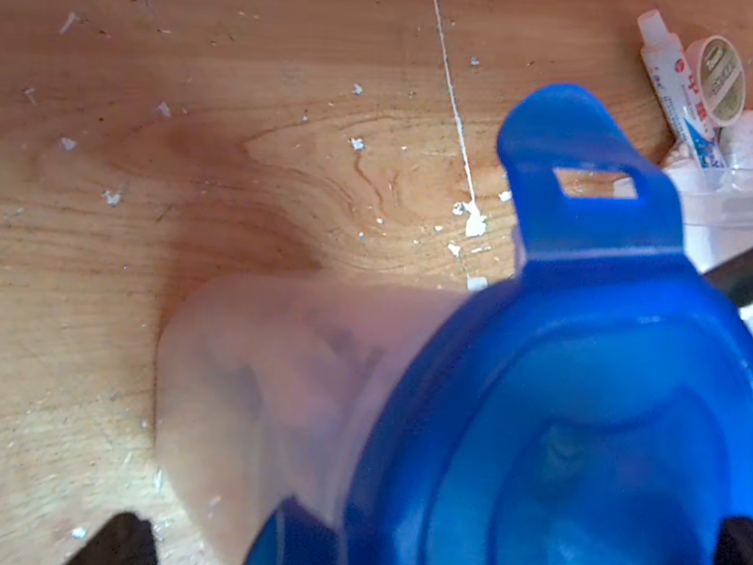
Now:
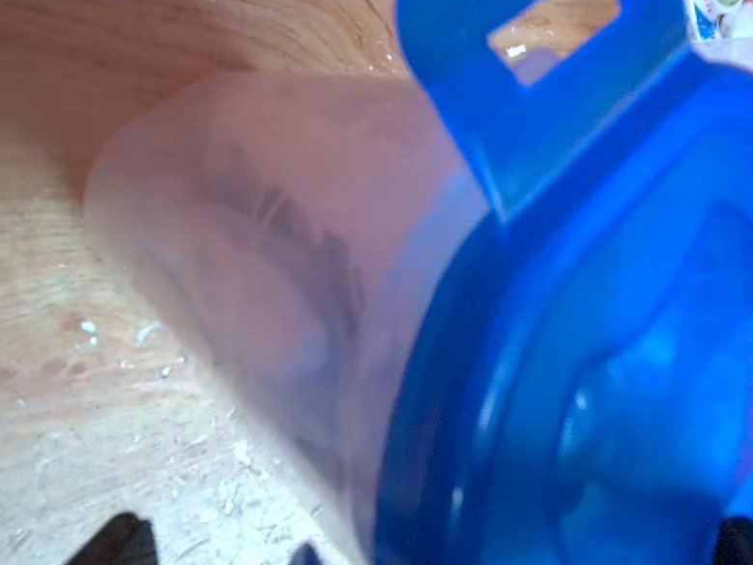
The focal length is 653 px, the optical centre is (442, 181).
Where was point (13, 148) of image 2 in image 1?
[7, 366]
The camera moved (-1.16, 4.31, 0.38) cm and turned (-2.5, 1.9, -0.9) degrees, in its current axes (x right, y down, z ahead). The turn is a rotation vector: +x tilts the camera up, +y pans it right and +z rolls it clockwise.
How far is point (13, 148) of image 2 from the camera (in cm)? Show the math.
Same point in image 1: (7, 366)
Lens distortion: small, but non-square pixels can throw off triangulation
Estimated depth ≈ 16.1 cm
